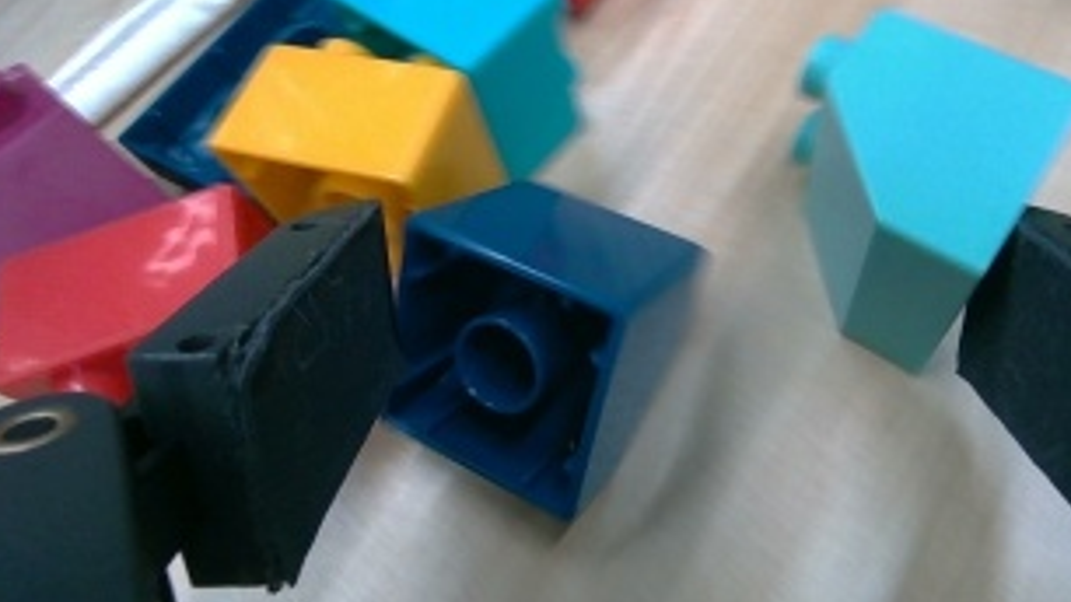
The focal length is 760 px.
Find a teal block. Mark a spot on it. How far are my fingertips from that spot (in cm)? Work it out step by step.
Where the fingertips would meet: pixel (670, 240), depth ≈ 10.8 cm
Teal block: pixel (939, 127), depth ≈ 9.2 cm
Forward = object depth - fingertip depth = 9.2 - 10.8 = -1.6 cm
Right of the fingertips ≈ 3.2 cm
Down from the fingertips ≈ -1.3 cm
Straight-line distance = √(forward² + right² + down²) = √((-1.6)² + 3.2² + (-1.3)²) = 3.8 cm
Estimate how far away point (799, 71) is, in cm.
14.0
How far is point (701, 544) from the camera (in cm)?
10.3
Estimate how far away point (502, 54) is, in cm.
10.9
